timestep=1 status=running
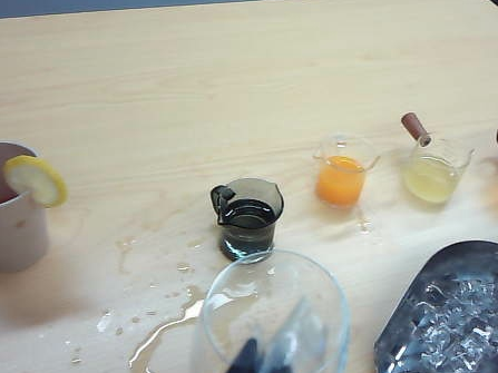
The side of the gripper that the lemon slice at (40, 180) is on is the left.
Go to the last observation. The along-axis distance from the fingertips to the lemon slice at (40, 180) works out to 256 millimetres.
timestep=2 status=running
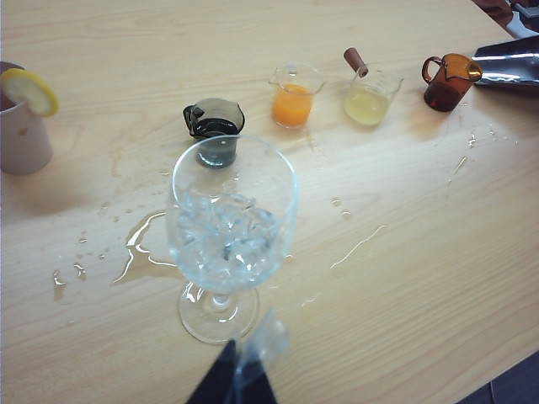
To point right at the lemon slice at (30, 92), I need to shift 205 millimetres left and 3 millimetres up.
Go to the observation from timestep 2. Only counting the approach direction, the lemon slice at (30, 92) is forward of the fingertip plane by 269 millimetres.
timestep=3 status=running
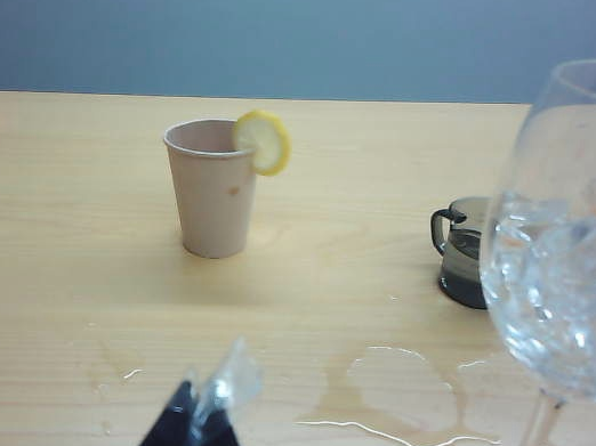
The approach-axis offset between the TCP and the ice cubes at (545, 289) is 59 millimetres.
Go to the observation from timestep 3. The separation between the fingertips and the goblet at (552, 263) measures 117 millimetres.
